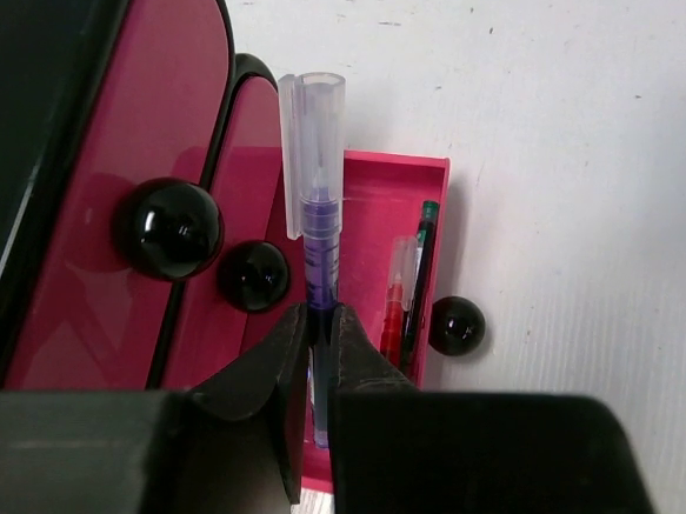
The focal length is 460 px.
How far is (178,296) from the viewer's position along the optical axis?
16.2 cm

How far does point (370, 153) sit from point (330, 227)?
0.451 feet

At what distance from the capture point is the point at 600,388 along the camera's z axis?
23.0 centimetres

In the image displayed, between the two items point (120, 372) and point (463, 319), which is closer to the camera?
point (120, 372)

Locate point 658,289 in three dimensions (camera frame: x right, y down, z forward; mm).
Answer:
(162, 17, 236)

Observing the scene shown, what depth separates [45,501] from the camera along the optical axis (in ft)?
0.096

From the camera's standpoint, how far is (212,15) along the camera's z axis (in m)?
0.164

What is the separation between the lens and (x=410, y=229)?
0.884ft

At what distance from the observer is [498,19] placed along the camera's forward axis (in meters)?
0.303

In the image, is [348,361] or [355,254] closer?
[348,361]

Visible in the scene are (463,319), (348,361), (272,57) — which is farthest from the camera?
(272,57)

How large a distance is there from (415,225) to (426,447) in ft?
0.795

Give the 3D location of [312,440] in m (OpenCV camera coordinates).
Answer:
(-0.016, 0.099, 0.246)

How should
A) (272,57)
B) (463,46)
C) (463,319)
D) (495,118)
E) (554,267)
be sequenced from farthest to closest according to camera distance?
(272,57) > (463,46) > (495,118) > (554,267) > (463,319)

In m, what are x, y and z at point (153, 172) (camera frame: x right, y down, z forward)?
(-0.059, -0.026, 0.142)

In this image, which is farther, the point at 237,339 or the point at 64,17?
the point at 237,339

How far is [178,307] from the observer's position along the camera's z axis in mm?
163

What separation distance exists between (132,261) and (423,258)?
15.3cm

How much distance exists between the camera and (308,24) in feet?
1.119

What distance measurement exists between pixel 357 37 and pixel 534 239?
18.8 centimetres

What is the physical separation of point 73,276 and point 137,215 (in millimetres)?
23

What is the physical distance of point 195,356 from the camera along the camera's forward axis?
175 millimetres

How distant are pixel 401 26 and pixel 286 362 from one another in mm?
293
